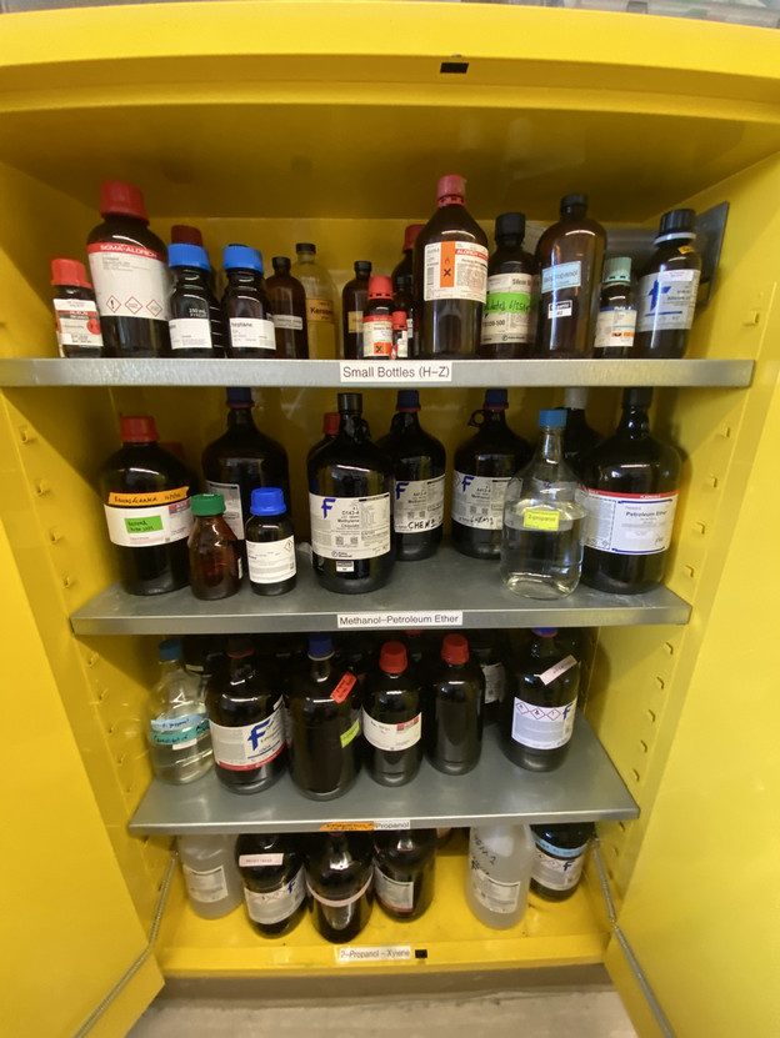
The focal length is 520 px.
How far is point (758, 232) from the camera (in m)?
0.678
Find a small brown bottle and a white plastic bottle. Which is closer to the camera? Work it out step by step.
Small brown bottle: pixel (569, 281), depth ~ 70.5 cm
White plastic bottle: pixel (499, 873), depth ~ 97.7 cm
Compare the depths: 70.5 < 97.7
Closer: small brown bottle
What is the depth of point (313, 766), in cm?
88.0
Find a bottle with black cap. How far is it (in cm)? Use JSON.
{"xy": [628, 504], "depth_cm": 74.9}
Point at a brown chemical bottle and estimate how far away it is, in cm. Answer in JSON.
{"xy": [450, 277], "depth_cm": 69.2}
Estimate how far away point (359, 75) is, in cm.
57.8
